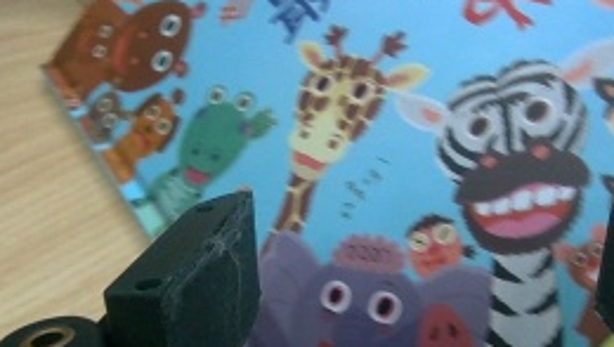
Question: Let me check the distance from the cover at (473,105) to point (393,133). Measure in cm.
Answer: approx 2.7 centimeters

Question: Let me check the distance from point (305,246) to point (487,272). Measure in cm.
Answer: approx 6.0 centimeters

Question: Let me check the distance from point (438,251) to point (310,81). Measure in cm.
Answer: approx 8.1 centimeters

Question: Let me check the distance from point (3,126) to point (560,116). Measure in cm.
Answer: approx 23.6 centimeters

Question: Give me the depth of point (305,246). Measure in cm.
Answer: The camera is 16.9 centimeters from point (305,246).

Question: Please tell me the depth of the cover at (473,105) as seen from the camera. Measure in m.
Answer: Roughly 0.155 meters from the viewpoint.

